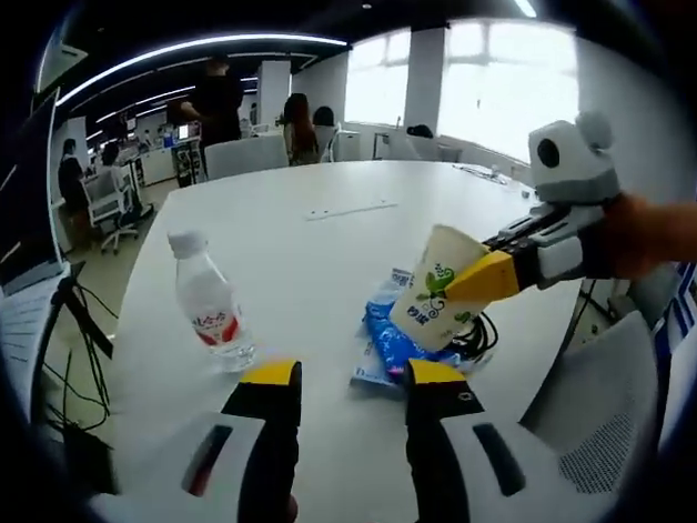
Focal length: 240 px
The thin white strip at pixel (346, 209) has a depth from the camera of 632 millimeters.
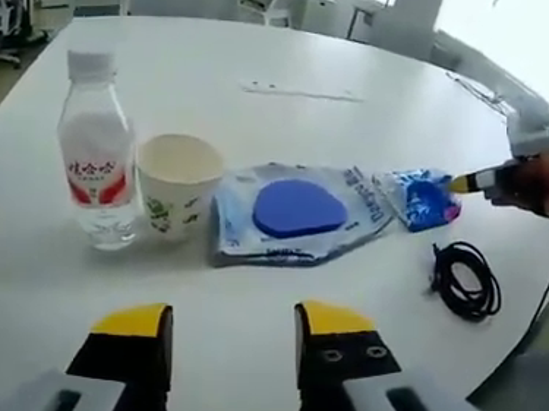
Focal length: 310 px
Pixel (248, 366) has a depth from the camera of 214 millimeters.
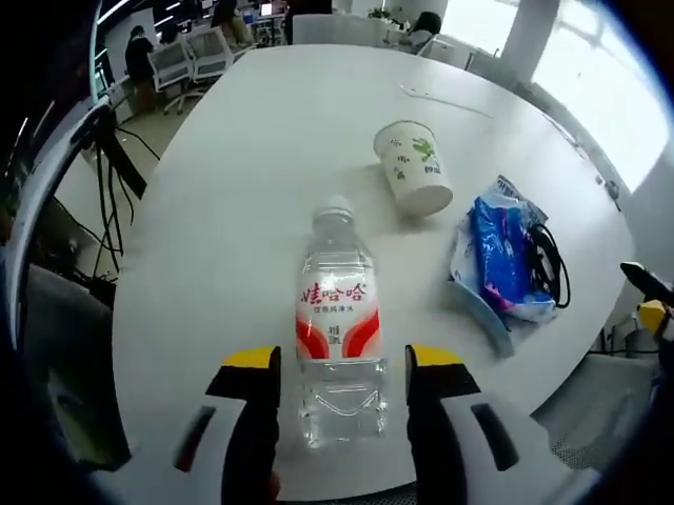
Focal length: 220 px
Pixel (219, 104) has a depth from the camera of 311 millimeters.
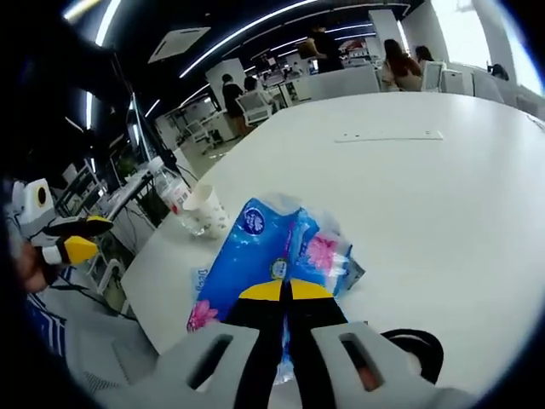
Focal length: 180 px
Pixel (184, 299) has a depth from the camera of 226 millimeters.
